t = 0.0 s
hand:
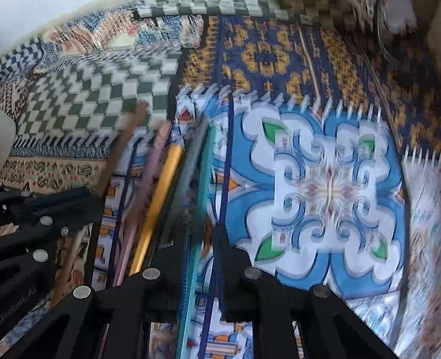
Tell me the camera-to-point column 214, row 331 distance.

4.2 inches

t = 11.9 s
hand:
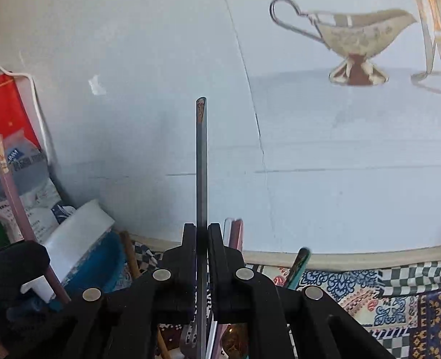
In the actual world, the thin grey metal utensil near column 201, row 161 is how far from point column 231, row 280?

3.2 inches

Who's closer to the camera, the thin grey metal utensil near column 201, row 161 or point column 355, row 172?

The thin grey metal utensil near column 201, row 161

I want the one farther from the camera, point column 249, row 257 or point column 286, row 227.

Point column 249, row 257

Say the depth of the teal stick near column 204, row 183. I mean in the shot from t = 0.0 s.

5.3 inches

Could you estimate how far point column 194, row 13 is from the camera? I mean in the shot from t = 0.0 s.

7.4 inches

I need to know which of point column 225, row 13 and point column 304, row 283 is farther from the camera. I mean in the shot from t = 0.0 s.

Point column 225, row 13

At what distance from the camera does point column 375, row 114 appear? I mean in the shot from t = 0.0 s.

5.8 inches

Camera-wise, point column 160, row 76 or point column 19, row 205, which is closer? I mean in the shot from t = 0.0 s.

Point column 19, row 205

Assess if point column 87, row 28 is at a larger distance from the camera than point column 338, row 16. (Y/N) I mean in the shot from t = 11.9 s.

Y

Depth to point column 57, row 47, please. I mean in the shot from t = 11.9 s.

8.0 inches

